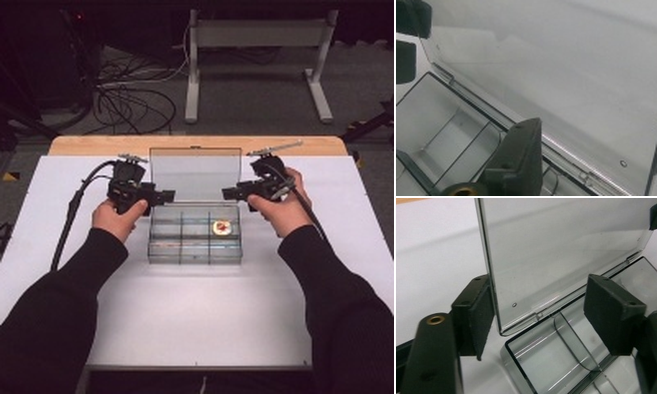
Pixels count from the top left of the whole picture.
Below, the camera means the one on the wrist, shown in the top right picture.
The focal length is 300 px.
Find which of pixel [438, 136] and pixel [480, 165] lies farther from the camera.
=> pixel [438, 136]
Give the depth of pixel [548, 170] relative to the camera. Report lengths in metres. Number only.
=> 0.187
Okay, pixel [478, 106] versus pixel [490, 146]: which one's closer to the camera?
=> pixel [478, 106]
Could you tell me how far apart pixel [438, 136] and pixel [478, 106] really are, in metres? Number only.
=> 0.080
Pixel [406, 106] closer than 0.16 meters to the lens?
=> no
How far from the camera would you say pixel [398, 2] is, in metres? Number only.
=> 0.204
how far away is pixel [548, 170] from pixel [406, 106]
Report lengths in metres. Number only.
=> 0.115
